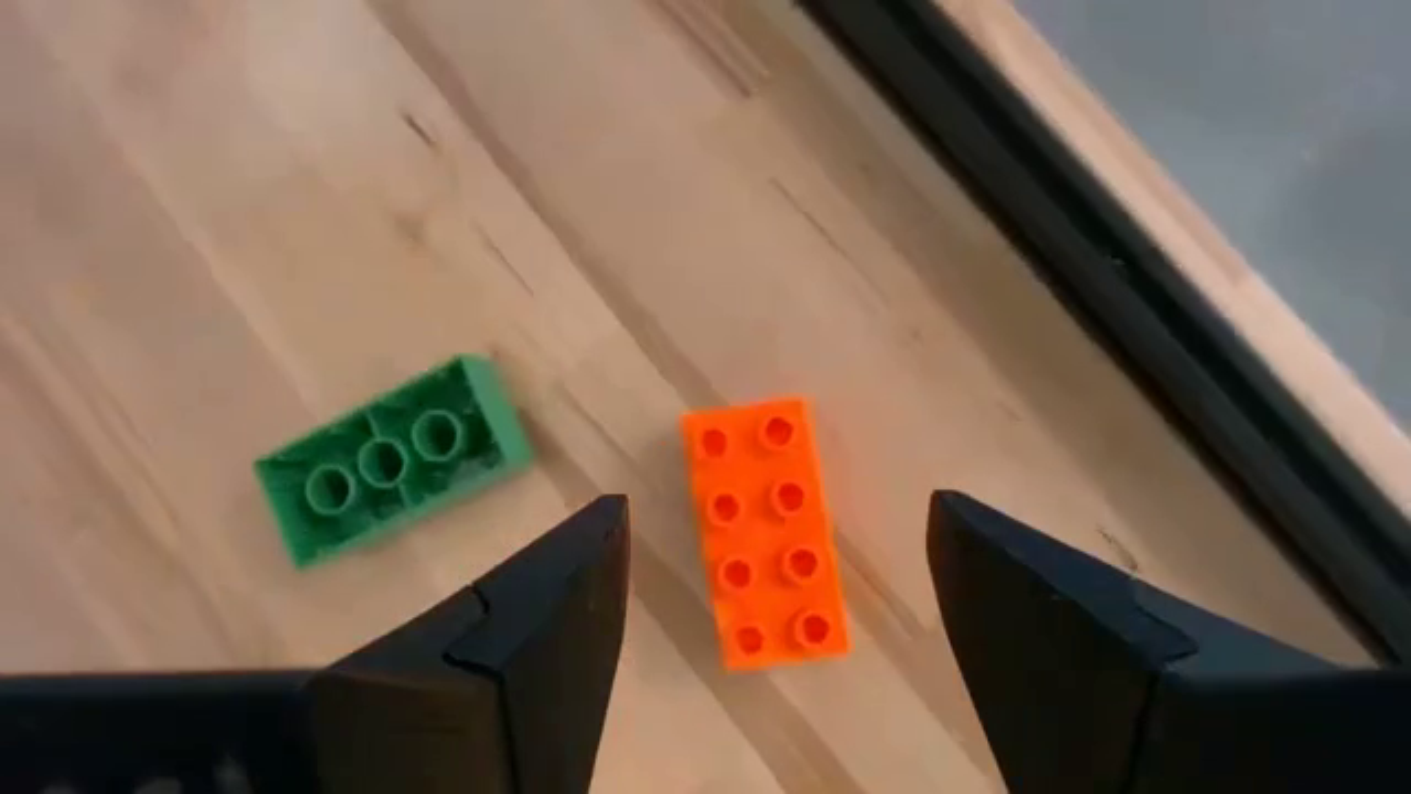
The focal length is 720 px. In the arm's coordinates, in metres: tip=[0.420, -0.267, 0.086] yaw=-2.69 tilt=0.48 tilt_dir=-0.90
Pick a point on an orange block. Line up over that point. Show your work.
Orange block: pixel (757, 477)
Spot straight below the gripper: (792, 502)
Offset right in the image ≈ -0.008 m
Offset up in the image ≈ 0.006 m
Image right, in the arm's axes = (cos(yaw), sin(yaw)) = (cos(-2.69), sin(-2.69)) = (-0.900, -0.436)
Image up, in the arm's axes = (-sin(yaw), cos(yaw)) = (0.436, -0.900)
Move = offset right × image right + offset up × image up = -0.008 × (-0.900, -0.436) + 0.006 × (0.436, -0.900) = (0.010, -0.002) m
Goal = tip + move = (0.420, -0.267) + (0.010, -0.002) = (0.430, -0.269) m
Length of the move = √(0.010² + (-0.002)²) = 0.010 m
Lined up before moving (within 0.02 m)? 0.010 < 0.02, so yes
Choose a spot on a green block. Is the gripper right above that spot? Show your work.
Green block: pixel (428, 444)
Spot straight below the gripper: (792, 502)
Offset right in the image ≈ -0.094 m
Offset up in the image ≈ 0.015 m
Image right, in the arm's axes = (cos(yaw), sin(yaw)) = (cos(-2.69), sin(-2.69)) = (-0.900, -0.436)
Image up, in the arm's axes = (-sin(yaw), cos(yaw)) = (0.436, -0.900)
Move = offset right × image right + offset up × image up = -0.094 × (-0.900, -0.436) + 0.015 × (0.436, -0.900) = (0.091, 0.027) m
Goal = tip + move = (0.420, -0.267) + (0.091, 0.027) = (0.511, -0.240) m
Length of the move = √(0.091² + 0.027²) = 0.095 m
Lined up (within 0.02 m)? 0.095 ≥ 0.02, so no
